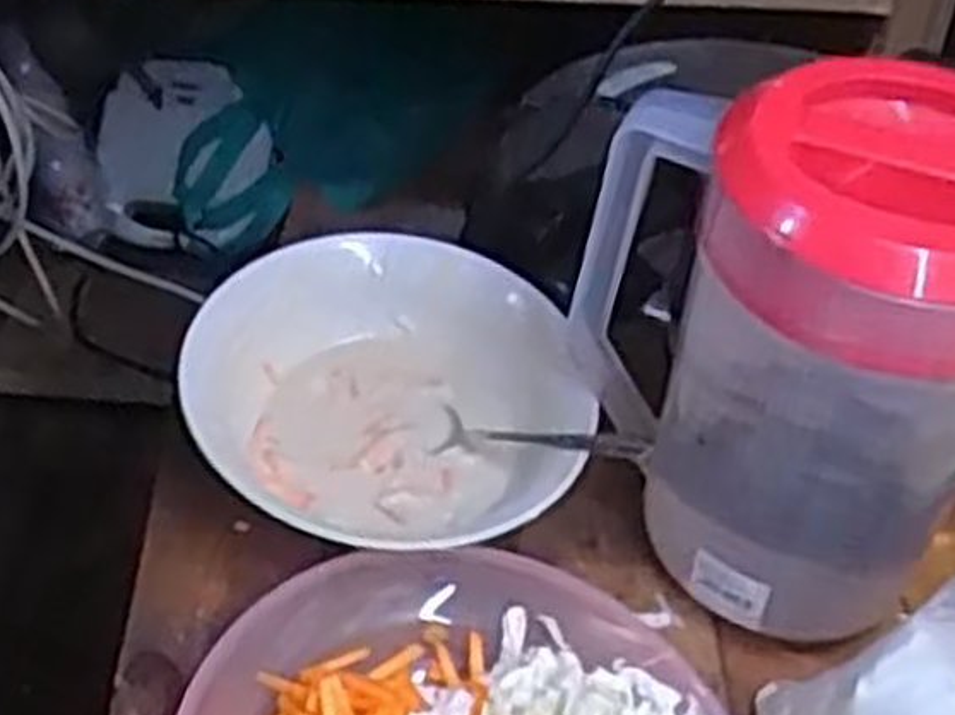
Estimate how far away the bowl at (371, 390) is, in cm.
62.9
